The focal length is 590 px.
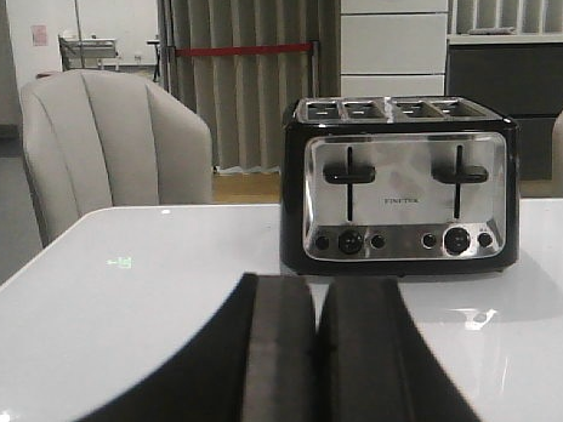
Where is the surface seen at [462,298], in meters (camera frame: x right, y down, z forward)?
(0.184, 0.089, 0.598)

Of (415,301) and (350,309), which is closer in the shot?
(350,309)

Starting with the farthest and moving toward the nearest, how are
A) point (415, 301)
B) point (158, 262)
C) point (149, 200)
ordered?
point (149, 200), point (158, 262), point (415, 301)

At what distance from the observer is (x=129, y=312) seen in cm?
61.1

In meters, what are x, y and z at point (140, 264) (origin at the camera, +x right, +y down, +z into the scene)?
(-0.168, 0.064, 0.729)

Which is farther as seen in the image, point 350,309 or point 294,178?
point 294,178

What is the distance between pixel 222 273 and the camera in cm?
68.9

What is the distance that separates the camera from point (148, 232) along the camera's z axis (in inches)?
33.02

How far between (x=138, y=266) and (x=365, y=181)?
0.968ft

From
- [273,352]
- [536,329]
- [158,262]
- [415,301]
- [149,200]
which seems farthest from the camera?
[149,200]

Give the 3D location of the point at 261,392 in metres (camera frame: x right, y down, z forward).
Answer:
(-0.003, 0.025, 0.084)

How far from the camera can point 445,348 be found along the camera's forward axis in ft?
1.673

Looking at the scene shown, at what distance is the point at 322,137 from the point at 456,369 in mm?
264

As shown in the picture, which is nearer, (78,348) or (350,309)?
(350,309)

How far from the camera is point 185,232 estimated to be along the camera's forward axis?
83.2cm

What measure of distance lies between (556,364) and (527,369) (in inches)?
1.02

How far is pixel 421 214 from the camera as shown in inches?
24.72

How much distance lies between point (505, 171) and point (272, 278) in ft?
1.785

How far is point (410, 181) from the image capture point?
620mm

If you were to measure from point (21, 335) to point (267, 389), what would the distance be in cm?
55.3

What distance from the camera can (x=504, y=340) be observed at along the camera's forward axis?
0.520 metres

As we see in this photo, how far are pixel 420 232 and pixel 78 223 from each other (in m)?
0.513

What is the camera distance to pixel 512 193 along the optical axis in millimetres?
612
